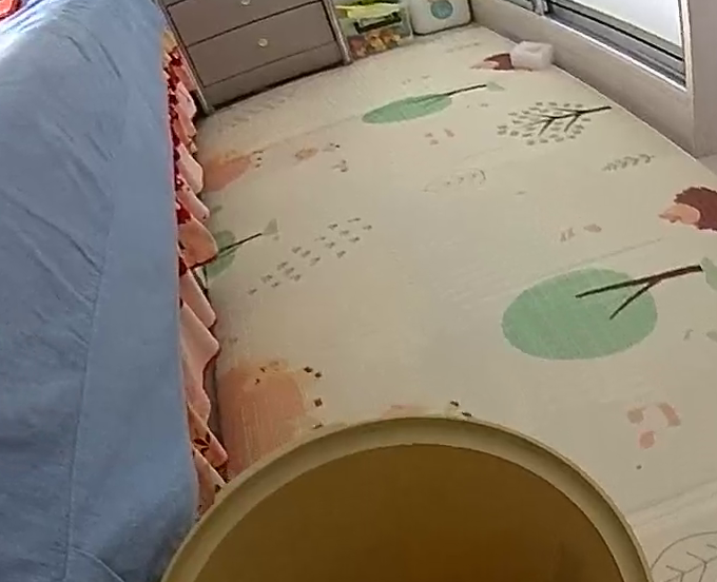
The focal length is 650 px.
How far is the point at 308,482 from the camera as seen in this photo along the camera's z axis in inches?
15.79

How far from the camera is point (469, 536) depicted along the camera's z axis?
43.0 cm

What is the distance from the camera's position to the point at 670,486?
1.949 ft

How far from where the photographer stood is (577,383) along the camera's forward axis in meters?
0.727

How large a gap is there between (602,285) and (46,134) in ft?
2.262

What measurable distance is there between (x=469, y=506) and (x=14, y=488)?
28.4cm

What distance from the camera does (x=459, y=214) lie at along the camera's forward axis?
1039 millimetres

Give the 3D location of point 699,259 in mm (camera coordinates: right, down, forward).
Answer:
(485, -73, 841)

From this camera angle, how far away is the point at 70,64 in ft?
2.255

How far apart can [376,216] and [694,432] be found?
624 millimetres

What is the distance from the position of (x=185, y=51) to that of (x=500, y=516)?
156.5 centimetres

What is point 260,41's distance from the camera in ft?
5.464

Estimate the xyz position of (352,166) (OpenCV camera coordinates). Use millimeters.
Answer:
(-7, -245, 1251)

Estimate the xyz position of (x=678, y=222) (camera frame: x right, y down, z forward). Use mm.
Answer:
(487, -132, 913)

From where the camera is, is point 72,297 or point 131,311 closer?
point 72,297

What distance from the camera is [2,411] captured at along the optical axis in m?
0.294

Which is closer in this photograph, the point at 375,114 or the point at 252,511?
the point at 252,511

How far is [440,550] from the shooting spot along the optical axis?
45.3 cm

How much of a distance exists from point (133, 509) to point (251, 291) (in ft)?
2.196

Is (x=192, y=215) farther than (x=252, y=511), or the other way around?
(x=192, y=215)

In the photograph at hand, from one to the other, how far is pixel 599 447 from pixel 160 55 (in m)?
1.119

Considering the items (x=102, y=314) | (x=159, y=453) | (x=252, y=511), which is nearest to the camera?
(x=252, y=511)

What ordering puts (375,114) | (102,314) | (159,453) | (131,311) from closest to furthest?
(159,453)
(102,314)
(131,311)
(375,114)
